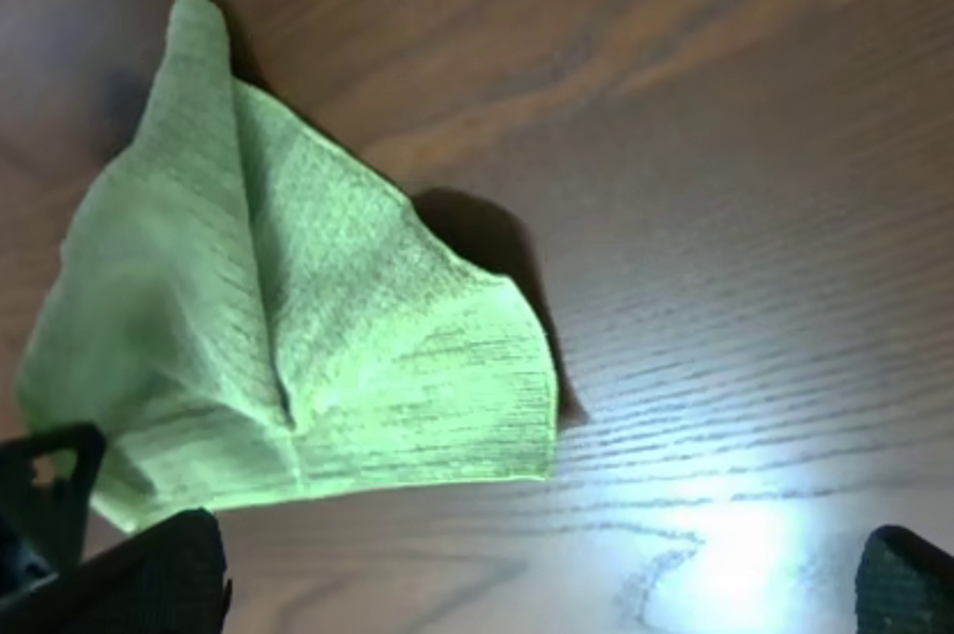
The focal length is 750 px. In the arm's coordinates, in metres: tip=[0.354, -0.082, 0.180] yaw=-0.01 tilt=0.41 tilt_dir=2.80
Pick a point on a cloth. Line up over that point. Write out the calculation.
Cloth: at (297, 361)
Where the gripper would land: (747, 259)
Error right in the image ≈ -0.197 m
Error up in the image ≈ -0.067 m
Image right, in the arm's axes = (cos(yaw), sin(yaw)) = (cos(-0.01), sin(-0.01)) = (1.000, -0.010)
Image up, in the arm's axes = (-sin(yaw), cos(yaw)) = (0.010, 1.000)
Move = error right · image right + error up · image up = -0.197 · (1.000, -0.010) + (-0.067) · (0.010, 1.000) = (-0.198, -0.065) m
Target = tip + move = (0.354, -0.082) + (-0.198, -0.065) = (0.156, -0.147) m
Distance to move = √((-0.198)² + (-0.065)²) = 0.208 m
Lined up before the move (within 0.02 m)? 0.208 ≥ 0.02, so no
